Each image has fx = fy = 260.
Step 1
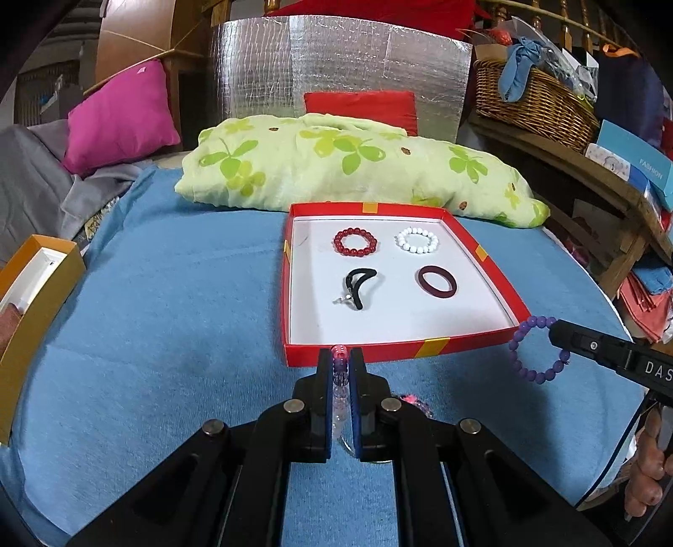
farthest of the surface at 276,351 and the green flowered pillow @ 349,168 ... The green flowered pillow @ 349,168.
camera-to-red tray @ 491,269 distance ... 30 centimeters.
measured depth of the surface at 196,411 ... 17 centimeters.
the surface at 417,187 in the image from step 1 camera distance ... 41 centimeters.
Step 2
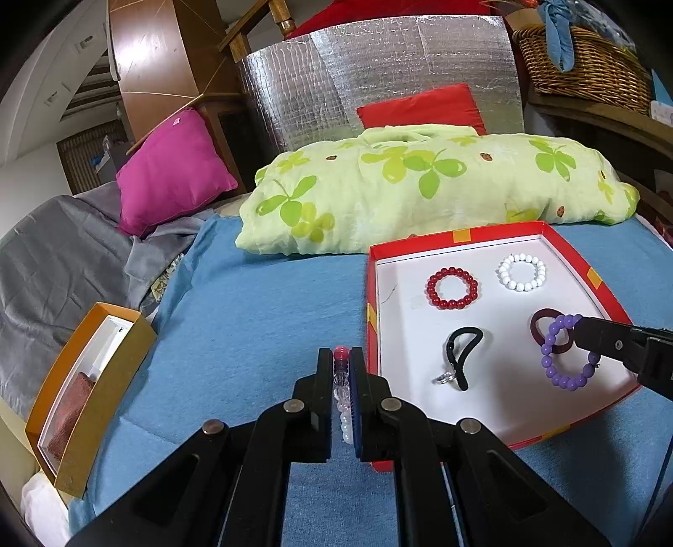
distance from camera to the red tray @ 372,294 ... 27 centimeters.
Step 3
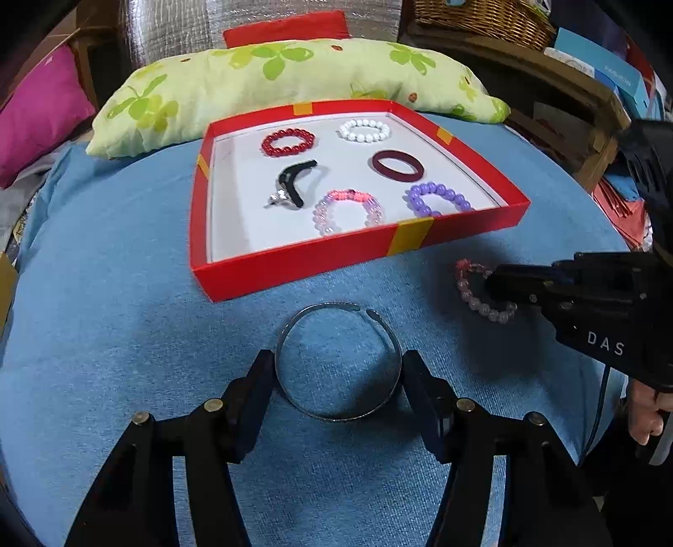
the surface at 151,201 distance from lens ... 21 centimeters.
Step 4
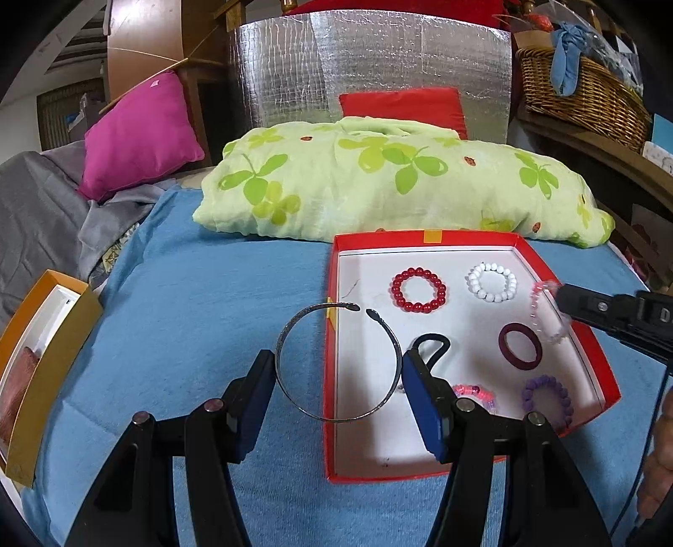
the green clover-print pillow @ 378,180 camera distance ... 31 centimeters.
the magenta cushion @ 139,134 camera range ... 43 centimeters.
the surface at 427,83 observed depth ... 64 centimeters.
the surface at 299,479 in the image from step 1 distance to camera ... 15 centimeters.
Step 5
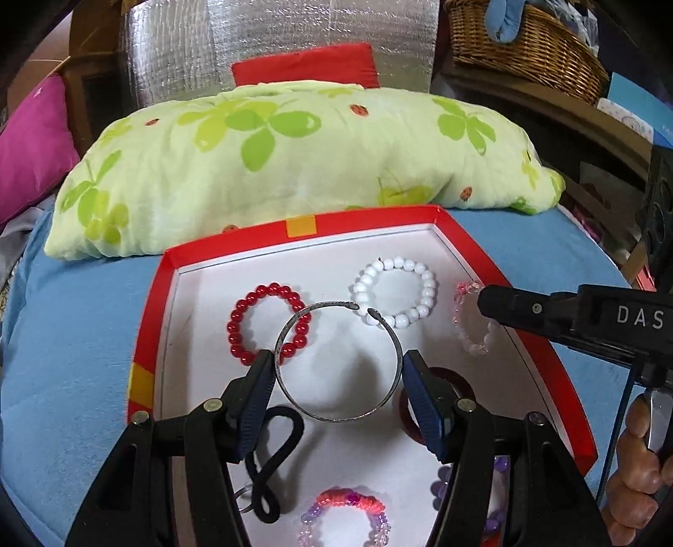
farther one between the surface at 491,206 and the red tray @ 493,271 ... The surface at 491,206.
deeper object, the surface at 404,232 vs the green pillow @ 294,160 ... The surface at 404,232.
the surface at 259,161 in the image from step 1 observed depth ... 37 centimeters.
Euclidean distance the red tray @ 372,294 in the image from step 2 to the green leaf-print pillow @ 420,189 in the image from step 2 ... 17 centimeters.
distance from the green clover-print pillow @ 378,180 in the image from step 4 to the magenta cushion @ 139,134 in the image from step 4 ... 63 centimeters.
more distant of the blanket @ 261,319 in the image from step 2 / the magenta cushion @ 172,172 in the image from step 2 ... The magenta cushion.
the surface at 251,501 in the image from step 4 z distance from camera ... 13 centimeters.
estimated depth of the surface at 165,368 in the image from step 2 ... 30 centimeters.
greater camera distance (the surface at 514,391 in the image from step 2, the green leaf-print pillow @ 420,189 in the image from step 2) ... The green leaf-print pillow @ 420,189 in the image from step 2.
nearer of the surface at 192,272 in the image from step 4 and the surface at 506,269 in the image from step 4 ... The surface at 506,269 in the image from step 4.
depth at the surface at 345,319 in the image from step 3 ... 14 centimeters.
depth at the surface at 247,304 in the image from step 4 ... 28 centimeters.
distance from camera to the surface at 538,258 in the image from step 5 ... 24 centimeters.
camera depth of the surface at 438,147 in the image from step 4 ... 31 centimeters.
